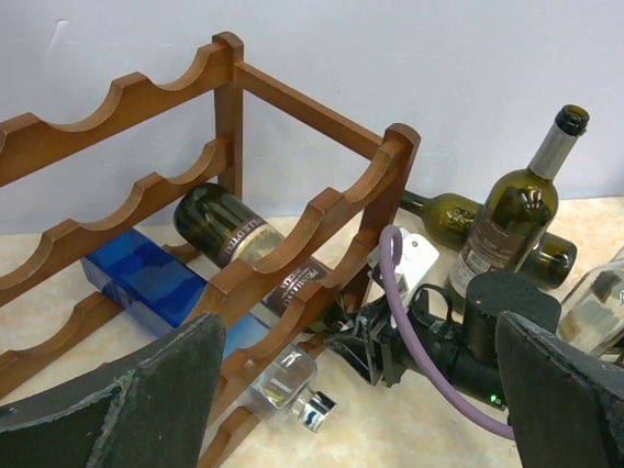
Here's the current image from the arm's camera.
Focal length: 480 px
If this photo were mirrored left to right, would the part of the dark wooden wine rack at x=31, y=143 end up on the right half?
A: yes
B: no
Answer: A
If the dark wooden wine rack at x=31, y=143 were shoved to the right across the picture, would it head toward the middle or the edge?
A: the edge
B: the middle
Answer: B
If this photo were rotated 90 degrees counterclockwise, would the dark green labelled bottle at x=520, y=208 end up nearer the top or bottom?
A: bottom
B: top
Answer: B
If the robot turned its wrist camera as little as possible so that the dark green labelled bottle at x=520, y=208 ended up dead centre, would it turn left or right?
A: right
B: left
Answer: A
